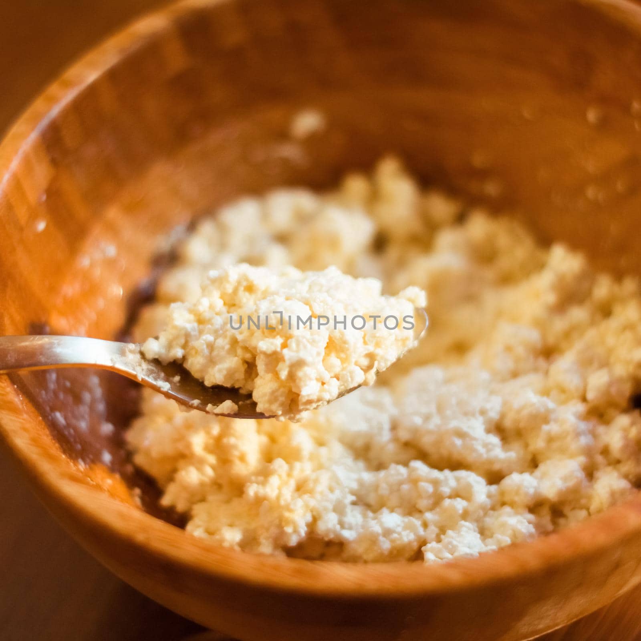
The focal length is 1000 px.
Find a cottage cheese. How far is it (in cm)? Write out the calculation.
Position in the image: (288, 334)
Edge pixels: (144, 343), (413, 328)
Apparent size = √((413 − 144)² + (343 − 328)²) = 269 px
Real size ≈ 6.0 cm
Distance from the camera = focal length × real size ÷ apparent size = 1000 × 6.0 ÷ 269 = 22.3 cm
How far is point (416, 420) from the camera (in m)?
0.24
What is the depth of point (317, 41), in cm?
28.6
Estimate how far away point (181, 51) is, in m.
0.27
